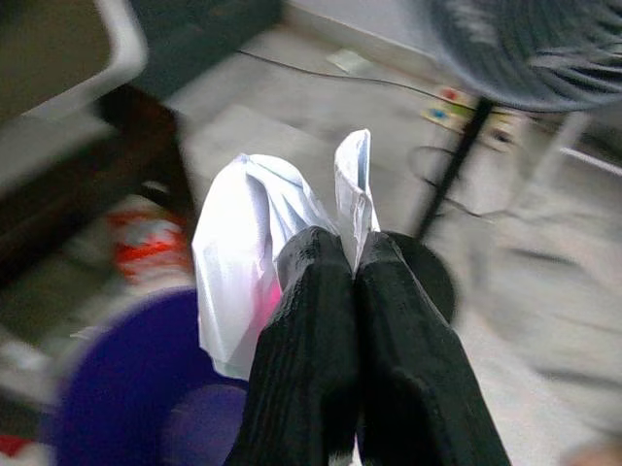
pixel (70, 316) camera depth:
31.6 inches
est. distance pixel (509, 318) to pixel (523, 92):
25.8 inches
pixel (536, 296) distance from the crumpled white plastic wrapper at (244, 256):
36.8 inches
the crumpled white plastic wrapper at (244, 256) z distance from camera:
4.4 inches
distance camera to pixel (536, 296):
34.5 inches
